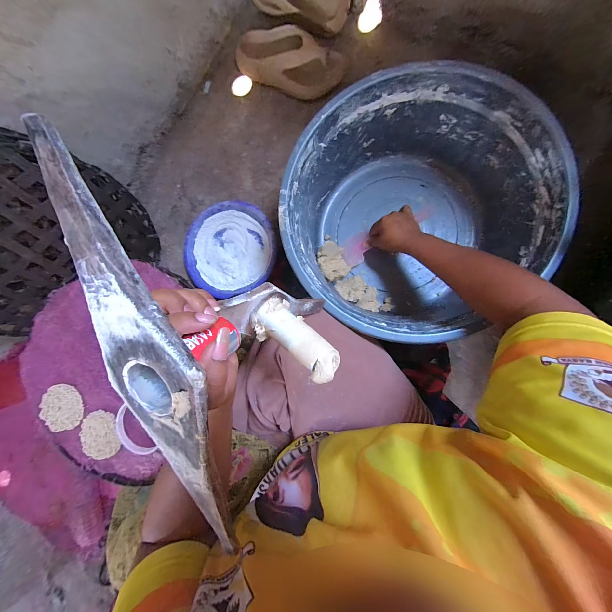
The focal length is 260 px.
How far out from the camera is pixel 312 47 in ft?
1.802

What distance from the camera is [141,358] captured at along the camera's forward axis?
0.482 feet

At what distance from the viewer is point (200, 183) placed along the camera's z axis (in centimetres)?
63.8

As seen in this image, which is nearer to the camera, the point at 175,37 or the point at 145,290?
the point at 145,290

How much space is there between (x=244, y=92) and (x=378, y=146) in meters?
0.357

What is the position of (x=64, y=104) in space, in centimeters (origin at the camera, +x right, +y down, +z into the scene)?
(-42.5, -35.4, 45.5)

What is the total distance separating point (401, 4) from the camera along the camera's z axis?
512 millimetres

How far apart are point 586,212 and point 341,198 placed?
535mm

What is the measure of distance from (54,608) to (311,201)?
119.1cm

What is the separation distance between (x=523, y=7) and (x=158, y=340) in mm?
708

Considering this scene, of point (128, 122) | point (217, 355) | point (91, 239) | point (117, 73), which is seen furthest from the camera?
point (128, 122)

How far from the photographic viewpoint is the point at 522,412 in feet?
0.663

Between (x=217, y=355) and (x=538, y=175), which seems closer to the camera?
(x=217, y=355)

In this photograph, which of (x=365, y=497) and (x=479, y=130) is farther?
(x=479, y=130)

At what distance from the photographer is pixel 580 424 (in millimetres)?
169

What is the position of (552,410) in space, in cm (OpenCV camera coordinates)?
(17.9, 7.6, 18.8)

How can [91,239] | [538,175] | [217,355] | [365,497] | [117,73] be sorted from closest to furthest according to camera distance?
1. [91,239]
2. [217,355]
3. [365,497]
4. [538,175]
5. [117,73]

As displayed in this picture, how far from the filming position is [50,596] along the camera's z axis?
0.670 m

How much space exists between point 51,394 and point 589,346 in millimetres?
705

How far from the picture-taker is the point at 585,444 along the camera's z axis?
158mm

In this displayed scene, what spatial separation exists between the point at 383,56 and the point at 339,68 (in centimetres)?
11.6

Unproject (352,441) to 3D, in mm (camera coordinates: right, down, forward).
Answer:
(51, 148, 283)

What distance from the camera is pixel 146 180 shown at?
0.640 meters
